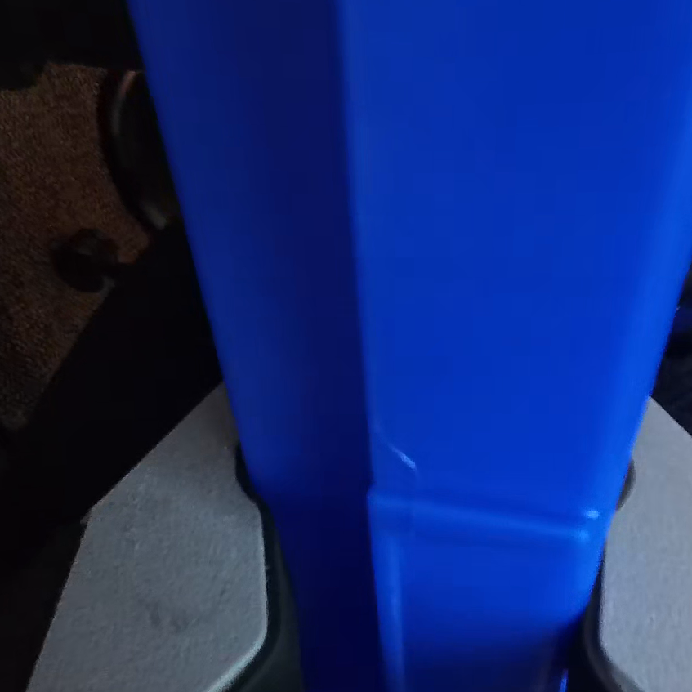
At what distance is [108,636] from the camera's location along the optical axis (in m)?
0.075

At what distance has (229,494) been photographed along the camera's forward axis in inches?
3.79

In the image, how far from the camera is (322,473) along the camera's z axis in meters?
0.082

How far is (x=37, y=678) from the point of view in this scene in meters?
0.071

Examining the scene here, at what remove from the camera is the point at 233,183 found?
2.69 inches

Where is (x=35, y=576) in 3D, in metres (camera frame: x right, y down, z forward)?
(-0.038, 0.030, 0.084)

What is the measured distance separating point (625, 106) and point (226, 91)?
3.5 cm

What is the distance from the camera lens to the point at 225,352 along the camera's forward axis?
0.079 metres

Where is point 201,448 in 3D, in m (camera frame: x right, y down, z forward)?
(-0.022, 0.018, 0.108)

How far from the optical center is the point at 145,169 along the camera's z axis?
2.970ft

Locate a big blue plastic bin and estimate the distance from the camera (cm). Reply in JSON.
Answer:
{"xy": [502, 73], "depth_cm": 5.1}

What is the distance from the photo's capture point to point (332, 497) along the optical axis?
0.083 m
